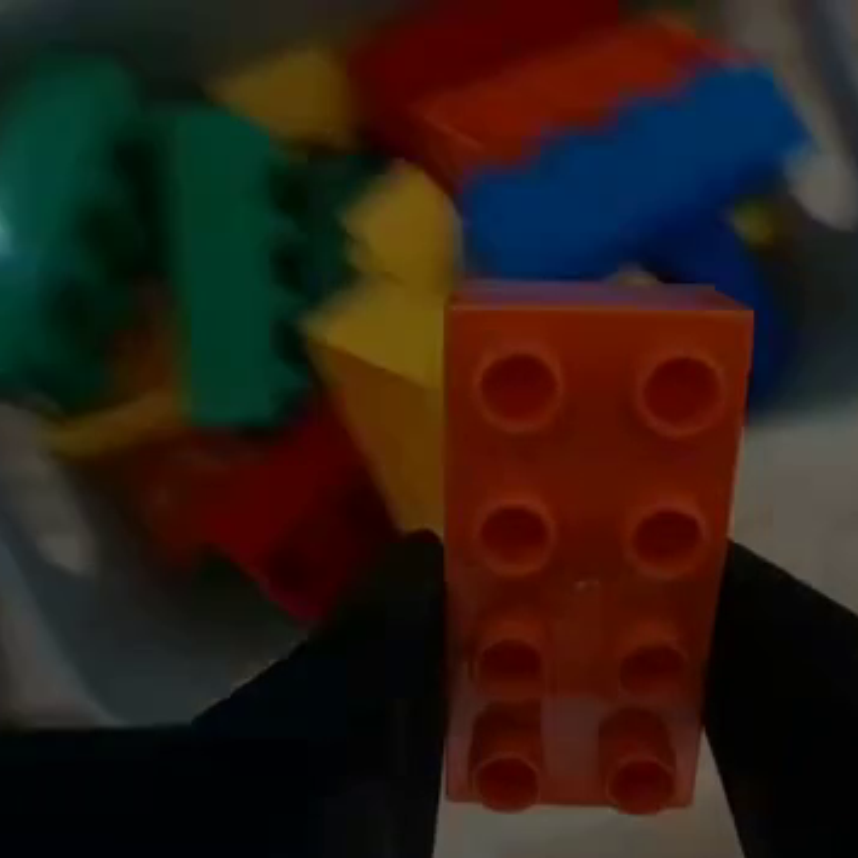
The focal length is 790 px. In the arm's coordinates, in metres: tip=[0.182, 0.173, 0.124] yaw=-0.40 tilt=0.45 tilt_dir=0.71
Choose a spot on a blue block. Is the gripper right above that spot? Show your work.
Blue block: pixel (624, 180)
Spot straight below the gripper: (580, 580)
Offset right in the picture ≈ 0.014 m
Offset up in the picture ≈ 0.065 m
Picture right, in the arm's axes = (cos(yaw), sin(yaw)) = (cos(-0.40), sin(-0.40)) = (0.921, -0.389)
Picture up, in the arm's axes = (-sin(yaw), cos(yaw)) = (0.389, 0.921)
Move = offset right × picture right + offset up × picture up = 0.014 × (0.921, -0.389) + 0.065 × (0.389, 0.921) = (0.038, 0.054) m
Target = tip + move = (0.182, 0.173) + (0.038, 0.054) = (0.220, 0.227) m
Length of the move = √(0.038² + 0.054²) = 0.066 m
Lined up (within 0.02 m)? 0.066 ≥ 0.02, so no
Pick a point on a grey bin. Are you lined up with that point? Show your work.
Grey bin: pixel (158, 643)
Spot straight below the gripper: (580, 580)
Offset right in the picture ≈ -0.070 m
Offset up in the picture ≈ -0.019 m
Picture right, in the arm's axes = (cos(yaw), sin(yaw)) = (cos(-0.40), sin(-0.40)) = (0.921, -0.389)
Picture up, in the arm's axes = (-sin(yaw), cos(yaw)) = (0.389, 0.921)
Move = offset right × picture right + offset up × picture up = -0.070 × (0.921, -0.389) + (-0.019) × (0.389, 0.921) = (-0.072, 0.010) m
Target = tip + move = (0.182, 0.173) + (-0.072, 0.010) = (0.110, 0.183) m
Length of the move = √((-0.072)² + 0.010²) = 0.073 m
Lined up (within 0.02 m)? 0.073 ≥ 0.02, so no
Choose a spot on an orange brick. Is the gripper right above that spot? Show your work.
Orange brick: pixel (595, 372)
Spot straight below the gripper: (580, 580)
Offset right in the picture ≈ -0.007 m
Offset up in the picture ≈ 0.025 m
Picture right, in the arm's axes = (cos(yaw), sin(yaw)) = (cos(-0.40), sin(-0.40)) = (0.921, -0.389)
Picture up, in the arm's axes = (-sin(yaw), cos(yaw)) = (0.389, 0.921)
Move = offset right × picture right + offset up × picture up = -0.007 × (0.921, -0.389) + 0.025 × (0.389, 0.921) = (0.003, 0.026) m
Target = tip + move = (0.182, 0.173) + (0.003, 0.026) = (0.185, 0.199) m
Length of the move = √(0.003² + 0.026²) = 0.026 m
Lined up (within 0.02 m)? 0.026 ≥ 0.02, so no
